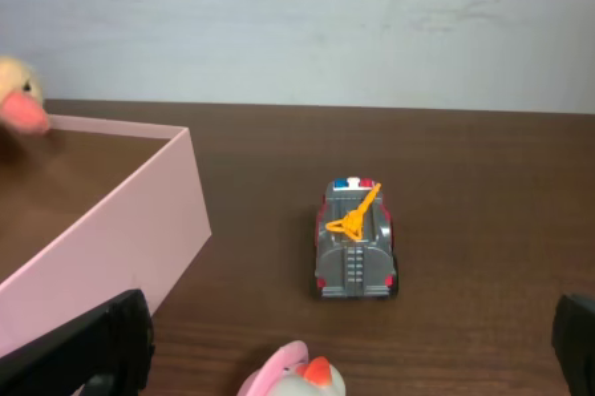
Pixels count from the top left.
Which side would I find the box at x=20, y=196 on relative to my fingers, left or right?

Left

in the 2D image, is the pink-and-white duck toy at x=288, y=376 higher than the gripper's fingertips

No

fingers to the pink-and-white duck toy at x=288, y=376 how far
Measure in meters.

0.154 meters

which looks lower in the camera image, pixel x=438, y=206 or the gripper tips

The gripper tips

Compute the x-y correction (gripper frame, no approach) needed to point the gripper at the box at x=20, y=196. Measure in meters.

0.285 meters to the left, then 0.109 meters down

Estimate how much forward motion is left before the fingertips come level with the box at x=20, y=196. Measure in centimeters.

23.8 centimeters

